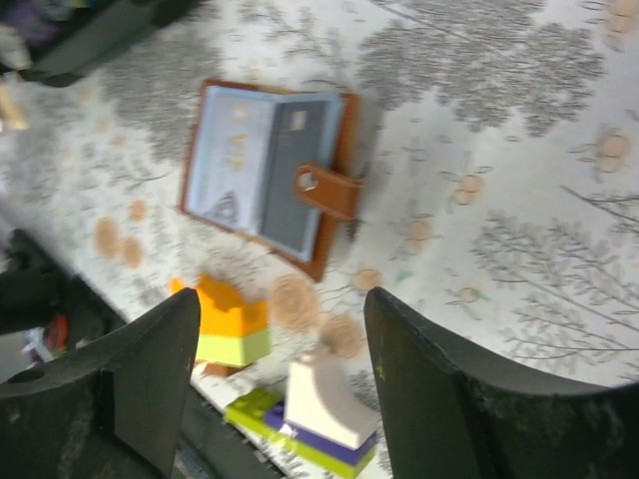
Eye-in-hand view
How far away does the point at [545, 76] sit from the point where this was shot?

21.2 centimeters.

please estimate depth for the point at [464, 102]

23.1 centimeters.

Not the pixel distance, the real one: how far is the point at [146, 158] from the point at [427, 262]?

25.1 centimeters.

In this image, which is closer: the point at [146, 158] or the point at [412, 358]?

The point at [412, 358].

Is the point at [427, 262] further back in the scene than the point at [625, 262]? Write 1 for yes and 0 for no.

1

How much distance lies between the point at [545, 76] and the point at [625, 262], point to point?

9.3 centimeters.

